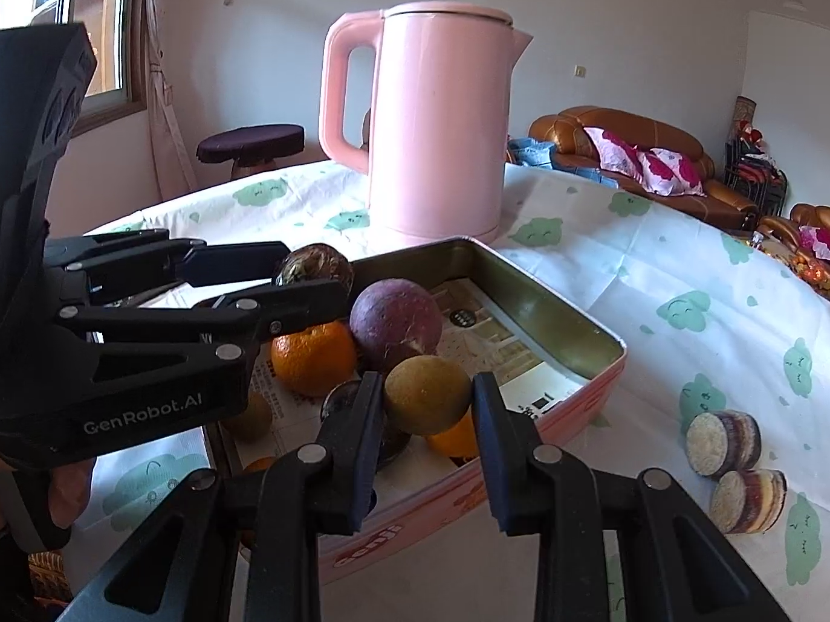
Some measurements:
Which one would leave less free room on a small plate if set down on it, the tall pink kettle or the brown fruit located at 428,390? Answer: The tall pink kettle.
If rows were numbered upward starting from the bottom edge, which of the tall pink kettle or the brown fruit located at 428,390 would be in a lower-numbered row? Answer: The brown fruit.
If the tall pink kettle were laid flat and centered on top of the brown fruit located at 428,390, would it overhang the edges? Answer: Yes.
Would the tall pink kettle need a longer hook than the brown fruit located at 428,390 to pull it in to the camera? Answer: Yes.
